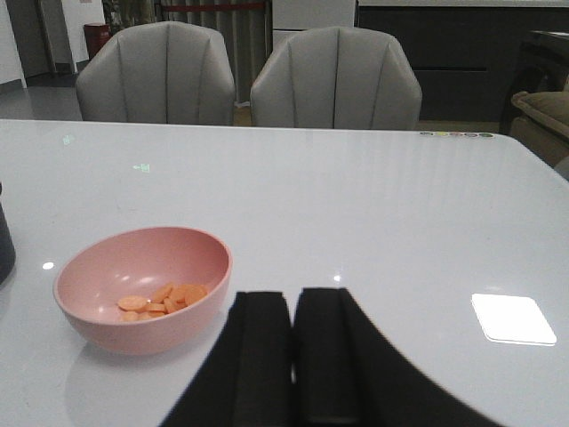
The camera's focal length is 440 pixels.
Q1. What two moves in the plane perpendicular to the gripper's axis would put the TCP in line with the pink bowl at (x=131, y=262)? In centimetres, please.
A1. 14.3 to the left, then 12.1 down

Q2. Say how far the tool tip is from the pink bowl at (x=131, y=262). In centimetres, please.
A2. 31.9

